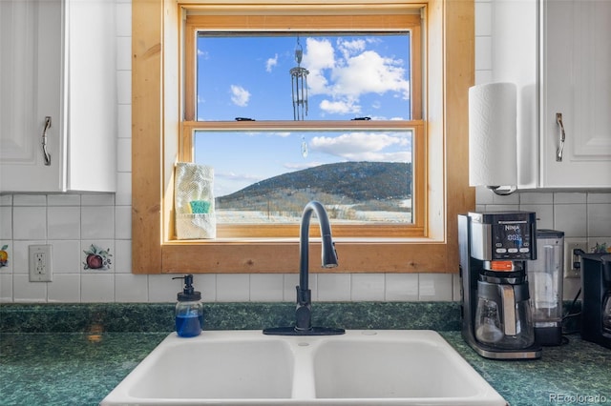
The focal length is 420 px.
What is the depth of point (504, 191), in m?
1.38
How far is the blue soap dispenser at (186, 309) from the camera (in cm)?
132.5
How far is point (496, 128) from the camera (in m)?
1.22
